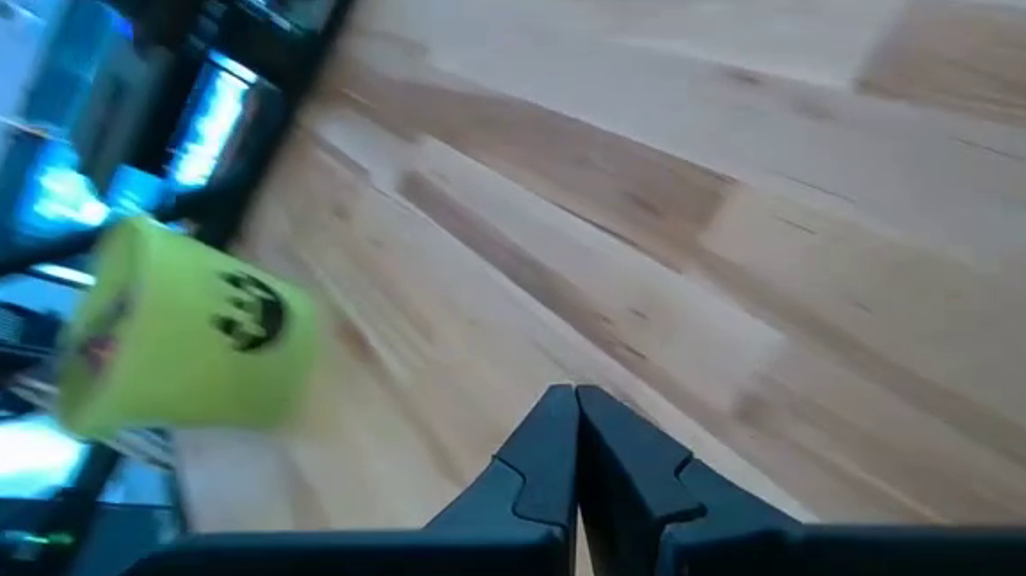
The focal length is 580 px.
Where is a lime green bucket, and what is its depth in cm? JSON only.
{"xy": [187, 354], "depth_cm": 34.4}
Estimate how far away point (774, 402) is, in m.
0.20
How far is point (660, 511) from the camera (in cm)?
6.2
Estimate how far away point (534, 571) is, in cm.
3.5
